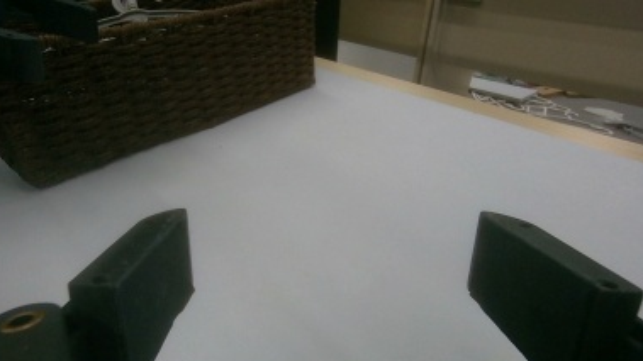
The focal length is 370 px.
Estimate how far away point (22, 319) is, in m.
0.063
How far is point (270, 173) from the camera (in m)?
0.350
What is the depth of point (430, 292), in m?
0.232
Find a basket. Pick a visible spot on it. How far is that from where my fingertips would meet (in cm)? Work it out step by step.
Where the fingertips would meet: at (325, 231), depth ~ 11.2 cm
Basket: at (178, 72), depth ~ 38.1 cm
Ahead = object depth - fingertip depth = 38.1 - 11.2 = 26.9 cm
Right of the fingertips ~ -13.0 cm
Down from the fingertips ~ -14.6 cm
Total distance = sqrt(ahead**2 + right**2 + down**2) = sqrt(26.9**2 + (-13.0)**2 + (-14.6)**2) = 33.3 cm
